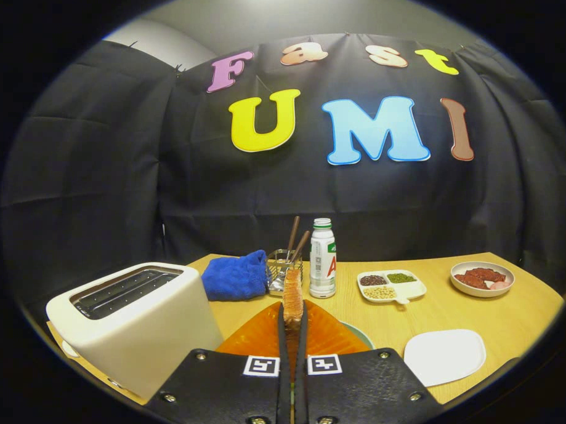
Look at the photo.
**Question:** In three-dimensional space, how far apart are the spot at (x=369, y=267) and the spot at (x=241, y=180), in inches? No need to be exact.
**Answer:** ~23 inches

**Question:** I want to know how far the spot at (x=315, y=131) is from the camera. Give it in inches. No need to be exact.
**Answer:** ~26 inches

**Question:** Kindly provide the distance between the spot at (x=350, y=238) and the spot at (x=382, y=143). Give it in inches. No need to be exact.
**Answer:** ~15 inches

**Question:** How far are the spot at (x=324, y=321) and the spot at (x=459, y=176) from each other, in inches? No need to be exact.
**Answer:** ~30 inches

**Question:** i need the depth for the spot at (x=350, y=238)
Give it in inches. No need to be exact.
**Answer:** ~26 inches

